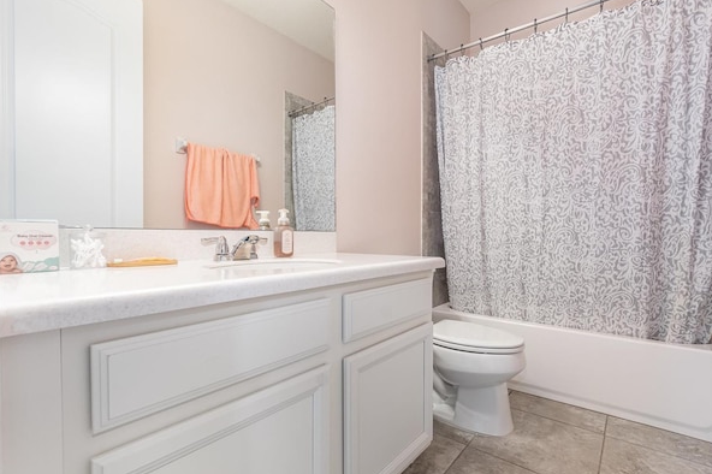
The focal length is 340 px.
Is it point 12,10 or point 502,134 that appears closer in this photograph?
point 12,10

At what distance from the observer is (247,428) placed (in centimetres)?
70

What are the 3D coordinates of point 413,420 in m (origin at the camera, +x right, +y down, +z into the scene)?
(0.20, 0.64, 1.20)

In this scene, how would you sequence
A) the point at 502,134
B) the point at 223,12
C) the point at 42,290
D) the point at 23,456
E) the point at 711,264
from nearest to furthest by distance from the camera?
1. the point at 23,456
2. the point at 42,290
3. the point at 223,12
4. the point at 711,264
5. the point at 502,134

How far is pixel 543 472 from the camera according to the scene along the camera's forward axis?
1291 millimetres

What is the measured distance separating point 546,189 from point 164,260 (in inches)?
72.1

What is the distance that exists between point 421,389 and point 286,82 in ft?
4.33

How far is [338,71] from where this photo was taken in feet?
5.19

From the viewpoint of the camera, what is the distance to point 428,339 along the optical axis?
1275mm

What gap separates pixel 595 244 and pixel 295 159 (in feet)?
5.08

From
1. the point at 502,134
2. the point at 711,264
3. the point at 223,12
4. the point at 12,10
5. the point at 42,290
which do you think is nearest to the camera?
the point at 42,290

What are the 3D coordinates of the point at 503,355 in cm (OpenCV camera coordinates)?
(61, 49, 142)

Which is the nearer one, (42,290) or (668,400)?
(42,290)

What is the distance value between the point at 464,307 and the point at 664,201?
3.73 feet

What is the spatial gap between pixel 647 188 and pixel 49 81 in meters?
2.25

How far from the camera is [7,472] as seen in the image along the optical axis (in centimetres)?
45

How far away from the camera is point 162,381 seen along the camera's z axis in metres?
0.57

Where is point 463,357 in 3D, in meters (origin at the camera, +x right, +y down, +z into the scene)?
(0.46, 0.51, 1.46)

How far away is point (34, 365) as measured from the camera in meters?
0.46

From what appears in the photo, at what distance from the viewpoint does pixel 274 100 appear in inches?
54.9

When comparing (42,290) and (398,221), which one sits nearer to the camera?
(42,290)

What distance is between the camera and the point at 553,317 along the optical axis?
1.87 m

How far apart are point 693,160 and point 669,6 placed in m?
0.71
